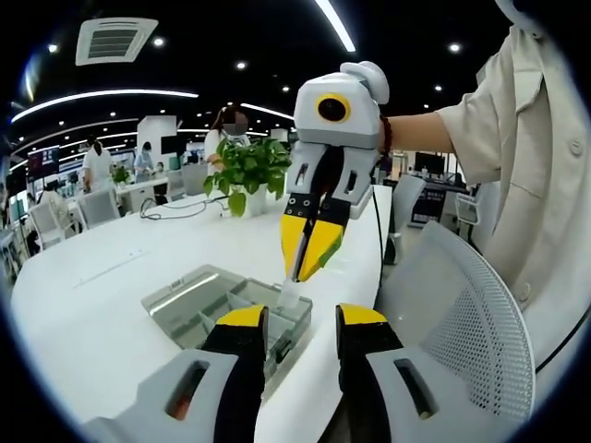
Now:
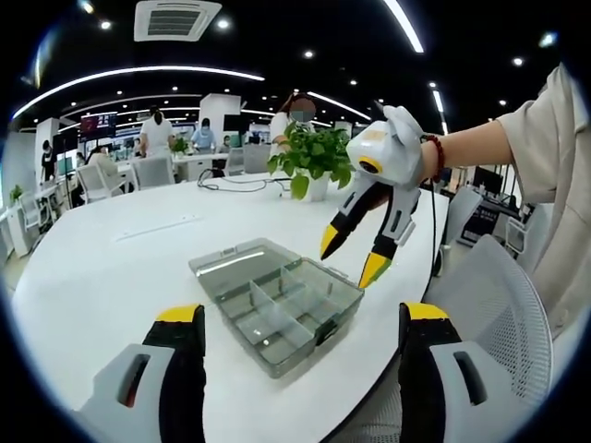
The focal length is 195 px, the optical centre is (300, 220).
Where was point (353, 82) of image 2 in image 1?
[285, 88]
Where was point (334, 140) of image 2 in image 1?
[266, 152]
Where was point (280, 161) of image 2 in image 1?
[215, 181]
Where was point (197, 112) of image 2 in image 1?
[134, 137]
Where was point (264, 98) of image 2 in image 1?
[199, 115]
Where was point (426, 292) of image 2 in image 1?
[381, 283]
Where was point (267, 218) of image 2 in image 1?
[209, 241]
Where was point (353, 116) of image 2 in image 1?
[288, 122]
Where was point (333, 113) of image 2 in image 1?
[268, 121]
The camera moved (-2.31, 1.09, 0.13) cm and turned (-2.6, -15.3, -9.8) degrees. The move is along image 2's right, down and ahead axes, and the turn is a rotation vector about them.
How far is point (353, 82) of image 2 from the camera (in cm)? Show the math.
In image 1: (285, 88)
Lens distortion: too large to triangulate
Estimated depth ≈ 381.0 cm
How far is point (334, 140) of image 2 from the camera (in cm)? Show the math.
In image 1: (266, 152)
Lens distortion: too large to triangulate
Estimated depth ≈ 66.9 cm
